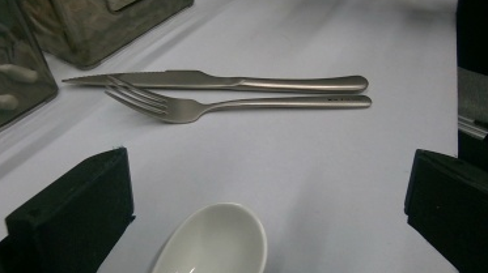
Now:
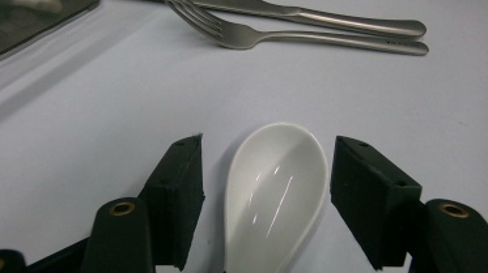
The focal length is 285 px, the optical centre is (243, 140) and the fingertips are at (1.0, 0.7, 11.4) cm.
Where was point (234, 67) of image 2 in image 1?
[177, 141]
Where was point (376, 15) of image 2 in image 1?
[318, 74]
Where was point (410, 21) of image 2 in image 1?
[351, 77]
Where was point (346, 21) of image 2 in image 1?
[287, 85]
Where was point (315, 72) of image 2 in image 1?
[258, 137]
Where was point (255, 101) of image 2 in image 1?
[195, 173]
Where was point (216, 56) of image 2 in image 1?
[160, 133]
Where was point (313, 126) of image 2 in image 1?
[252, 192]
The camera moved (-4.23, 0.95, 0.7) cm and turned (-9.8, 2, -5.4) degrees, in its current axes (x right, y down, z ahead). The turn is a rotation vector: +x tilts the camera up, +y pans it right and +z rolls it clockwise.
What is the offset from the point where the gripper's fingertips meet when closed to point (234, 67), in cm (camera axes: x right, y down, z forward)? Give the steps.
Same point in image 1: (177, 141)
Lens distortion: small
Corrected for the turn = (177, 141) rotated by (9.8, -2, 5.4) degrees = (168, 85)
Parallax in x = 168 - 234 = -66 px
Pixels from centre = 168 - 243 = -75 px
Depth = (focal length * move right - pixels from centre * move ahead) / parallax = (285 * (-4.23) - (-75) * 0.7) / (-66) = (-1205.55 - (-52.5)) / (-66) = -1153.05 / (-66) = 17.5 cm
Right of the camera = (x - centre x) * depth / focal length = (234 - 243) * 17.5 / 285 = -0.6 cm
Down from the camera = (y - centre y) * depth / focal length = (67 - 140) * 17.5 / 285 = -4.5 cm
From the fingertips = (right, down, depth) - fingertips = (-0.6, -4.5, 17.5) - (1.0, 0.7, 11.4) = (-1.6, -5.2, 6.1) cm
Would the fingertips close on that exact spot? no
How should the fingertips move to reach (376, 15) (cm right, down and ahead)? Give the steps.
Same point in image 1: (318, 74)
Lens distortion: small
Corrected for the turn = (318, 74) rotated by (9.8, -2, 5.4) degrees = (320, 28)
Parallax in x = 320 - 376 = -56 px
Pixels from centre = 320 - 243 = 77 px
Depth = (focal length * move right - pixels from centre * move ahead) / parallax = (285 * (-4.23) - 77 * 0.7) / (-56) = (-1205.55 - 53.9) / (-56) = -1259.45 / (-56) = 22.5 cm
Right of the camera ~ 10.6 cm
Down from the camera ~ -10.0 cm
From the fingertips = (right, down, depth) - fingertips = (10.6, -10.0, 22.5) - (1.0, 0.7, 11.4) = (9.6, -10.7, 11.1) cm
Would the fingertips close on that exact spot? no
